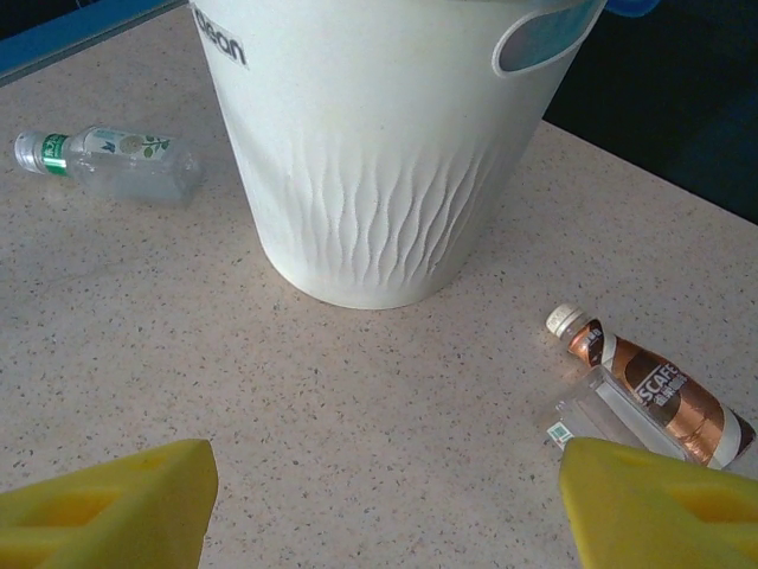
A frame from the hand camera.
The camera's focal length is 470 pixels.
For the green-labelled bottle @ 107,160 versus the brown bottle @ 651,398, the deeper object is the green-labelled bottle.
The real-world width of the green-labelled bottle @ 107,160 is close to 0.07 meters.
